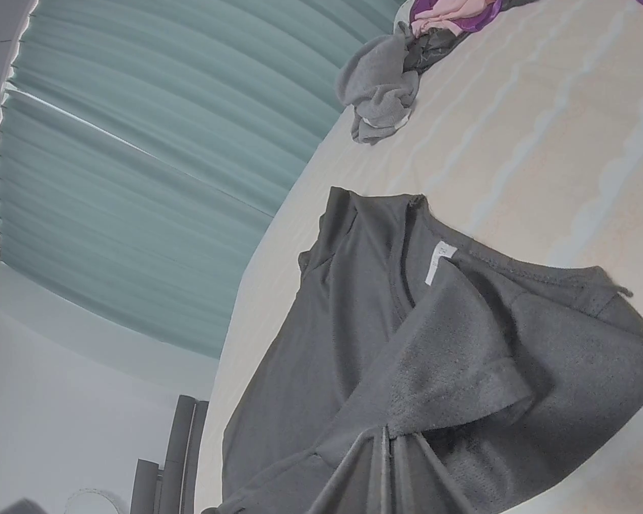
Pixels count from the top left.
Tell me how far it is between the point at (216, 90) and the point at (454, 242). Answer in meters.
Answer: Roughly 1.71m in a straight line.
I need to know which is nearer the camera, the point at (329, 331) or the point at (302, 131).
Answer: The point at (329, 331) is nearer.
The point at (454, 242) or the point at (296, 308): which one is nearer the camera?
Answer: Looks like the point at (454, 242).
